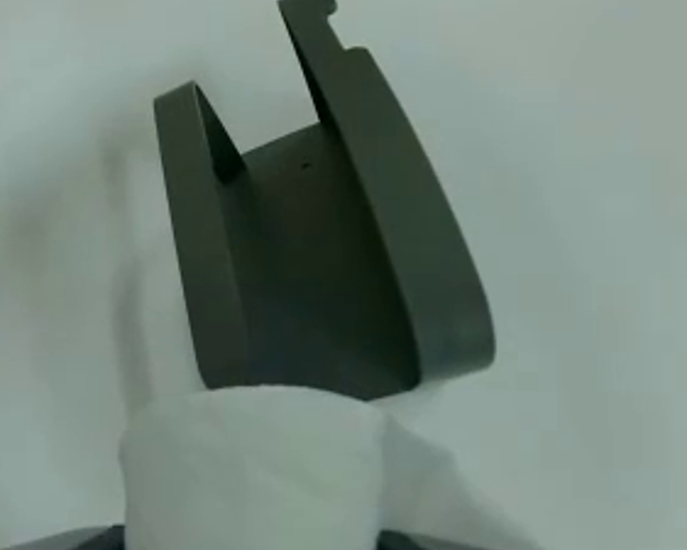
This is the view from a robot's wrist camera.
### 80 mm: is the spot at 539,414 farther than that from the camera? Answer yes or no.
Yes

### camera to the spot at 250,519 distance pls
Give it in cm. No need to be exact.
6 cm

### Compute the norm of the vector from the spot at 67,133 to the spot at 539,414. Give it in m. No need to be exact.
0.40 m

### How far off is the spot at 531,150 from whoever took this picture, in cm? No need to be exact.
22 cm

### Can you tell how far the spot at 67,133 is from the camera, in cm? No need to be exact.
27 cm

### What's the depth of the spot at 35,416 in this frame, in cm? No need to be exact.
20 cm

